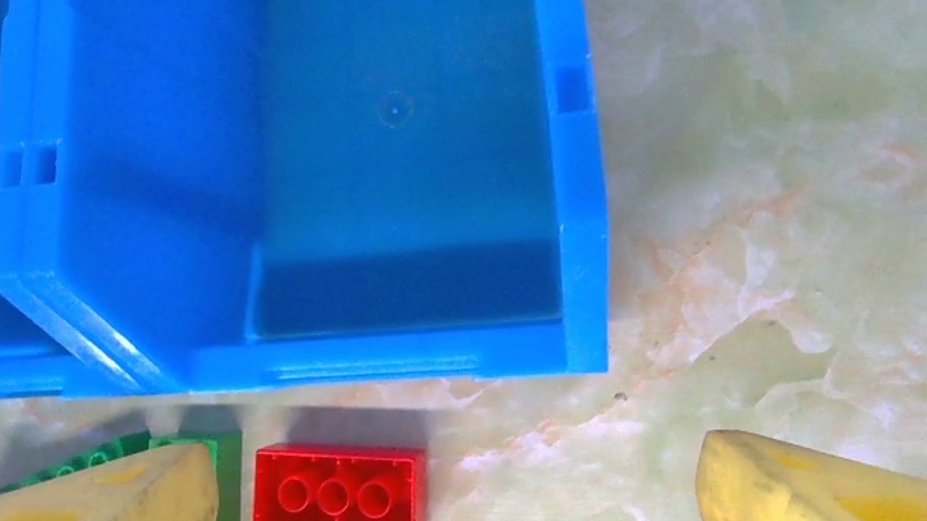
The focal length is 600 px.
Which way must the red lego @ (x=315, y=492) move to be centred horizontally in the photo, right or left? right
If the gripper has to reach the red lego @ (x=315, y=492), which way should it move vertically in the image, up or down? down
Can you tell me whether moving the gripper 53 millimetres forward would bring its fingertips beyond the red lego @ (x=315, y=492)? Answer yes or no. no
